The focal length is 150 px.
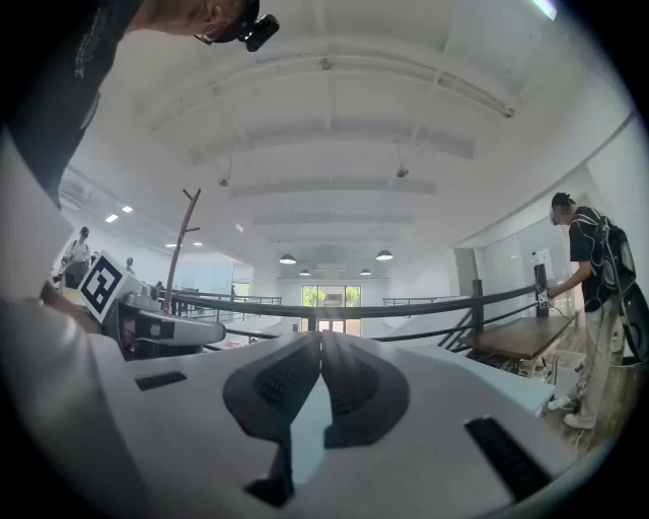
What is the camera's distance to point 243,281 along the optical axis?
18.665 feet

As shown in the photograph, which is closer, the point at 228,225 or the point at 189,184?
the point at 189,184

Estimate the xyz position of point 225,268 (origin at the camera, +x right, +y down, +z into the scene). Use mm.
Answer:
(-3988, 446, 5589)

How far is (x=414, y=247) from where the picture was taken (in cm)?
463.7

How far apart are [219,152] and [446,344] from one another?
222.83 inches

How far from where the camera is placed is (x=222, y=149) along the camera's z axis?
231.7cm

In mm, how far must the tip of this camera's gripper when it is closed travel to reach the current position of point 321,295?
6387

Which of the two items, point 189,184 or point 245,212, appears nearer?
point 189,184

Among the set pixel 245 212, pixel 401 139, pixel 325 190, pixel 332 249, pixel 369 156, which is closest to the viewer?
pixel 401 139

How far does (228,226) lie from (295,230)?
228.9cm

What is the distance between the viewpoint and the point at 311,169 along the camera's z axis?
311.7 centimetres

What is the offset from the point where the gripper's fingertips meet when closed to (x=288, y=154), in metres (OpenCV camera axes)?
(-0.710, -2.111, 2.599)

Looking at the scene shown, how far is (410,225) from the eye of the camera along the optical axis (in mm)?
4735

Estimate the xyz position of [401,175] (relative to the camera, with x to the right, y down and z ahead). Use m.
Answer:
(1.198, -1.270, 2.090)

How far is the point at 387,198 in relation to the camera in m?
3.814

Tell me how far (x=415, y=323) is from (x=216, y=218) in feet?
18.854

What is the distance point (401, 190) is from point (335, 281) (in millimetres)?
4367

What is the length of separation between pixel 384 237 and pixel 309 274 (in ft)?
11.027

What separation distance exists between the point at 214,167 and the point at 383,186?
154.94 inches

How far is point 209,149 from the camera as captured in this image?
2.235 metres

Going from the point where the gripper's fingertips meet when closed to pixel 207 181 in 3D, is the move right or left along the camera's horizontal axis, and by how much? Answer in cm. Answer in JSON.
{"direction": "left", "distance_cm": 281.9}

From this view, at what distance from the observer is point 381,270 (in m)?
6.753

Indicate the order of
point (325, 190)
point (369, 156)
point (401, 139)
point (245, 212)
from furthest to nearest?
point (245, 212), point (325, 190), point (369, 156), point (401, 139)

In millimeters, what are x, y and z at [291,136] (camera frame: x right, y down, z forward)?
(-582, -2151, 2290)

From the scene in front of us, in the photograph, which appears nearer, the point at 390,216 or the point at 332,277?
the point at 390,216

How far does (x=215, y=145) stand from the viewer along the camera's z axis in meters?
2.189

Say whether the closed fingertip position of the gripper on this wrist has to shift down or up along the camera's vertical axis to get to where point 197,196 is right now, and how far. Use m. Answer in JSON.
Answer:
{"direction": "up", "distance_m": 0.456}
